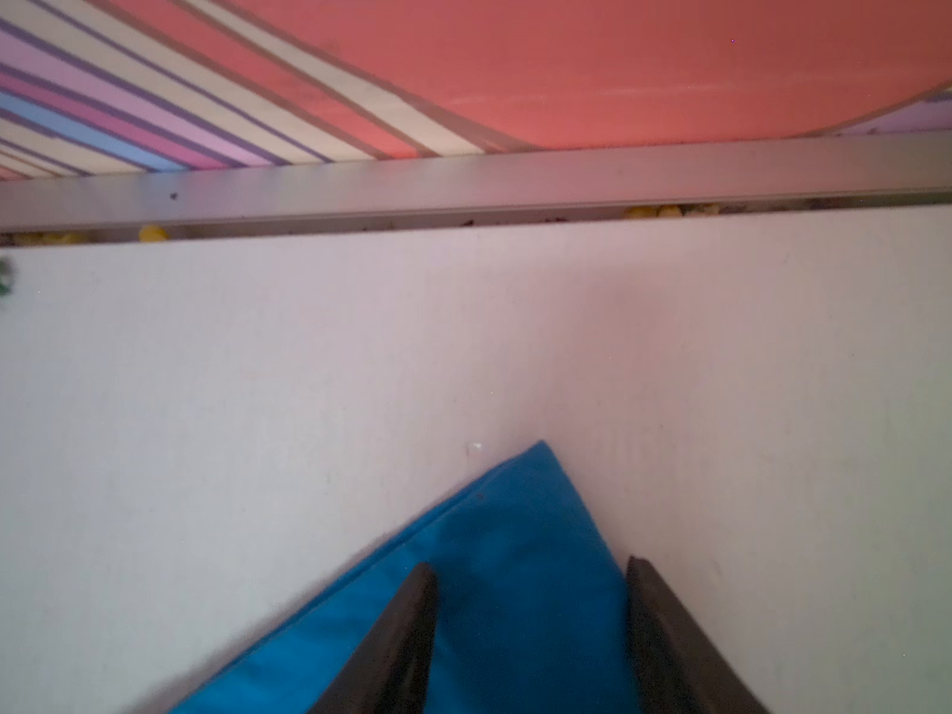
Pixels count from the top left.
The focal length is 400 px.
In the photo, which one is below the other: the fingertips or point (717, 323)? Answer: the fingertips
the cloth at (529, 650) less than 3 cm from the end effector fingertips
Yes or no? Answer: yes
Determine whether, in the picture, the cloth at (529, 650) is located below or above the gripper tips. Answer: below
